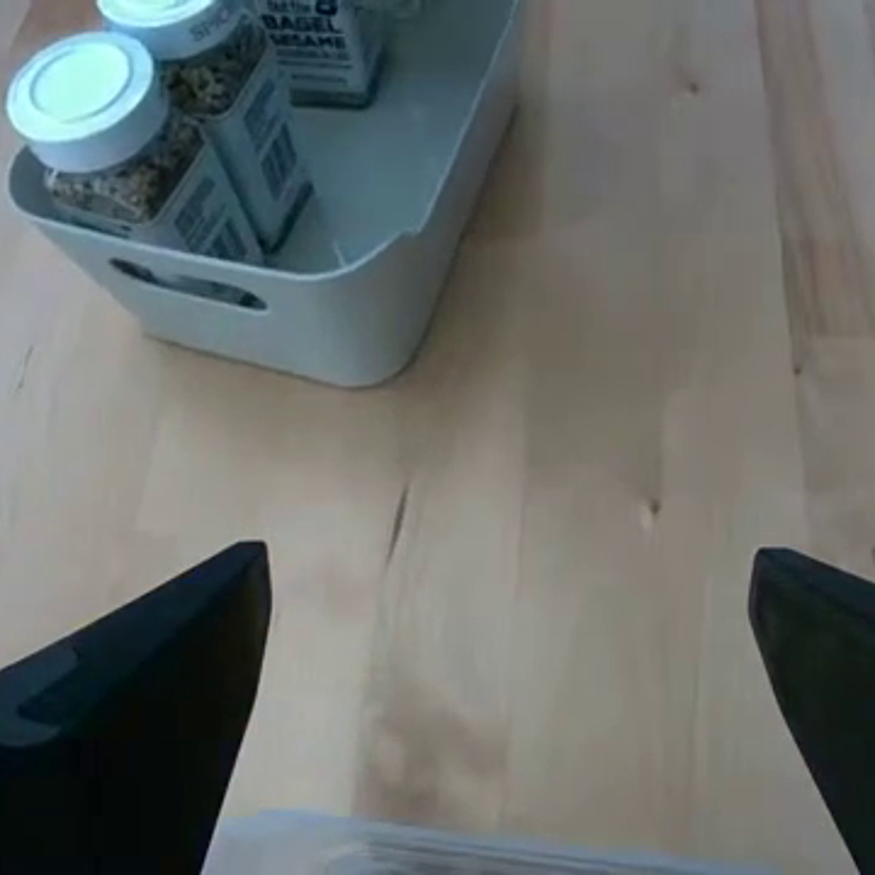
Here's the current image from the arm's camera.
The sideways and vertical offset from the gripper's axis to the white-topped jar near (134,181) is 9.8cm left and 5.0cm up.
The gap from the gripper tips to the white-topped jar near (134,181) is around 19.1cm.
